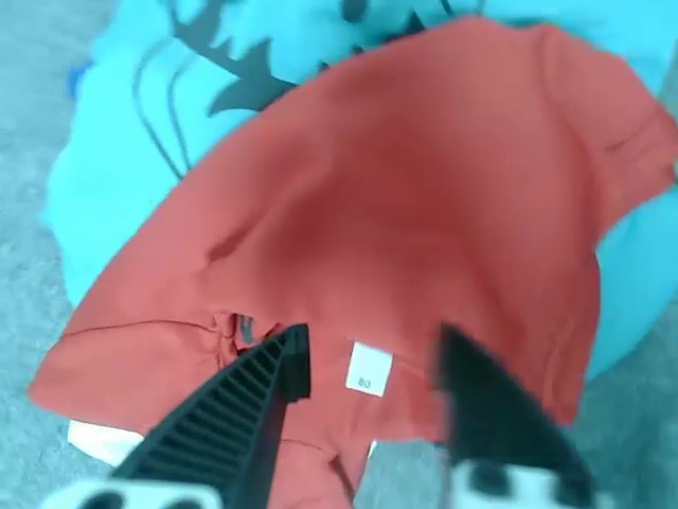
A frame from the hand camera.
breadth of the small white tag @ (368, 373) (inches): 0.6
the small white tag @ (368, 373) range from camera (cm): 17.0
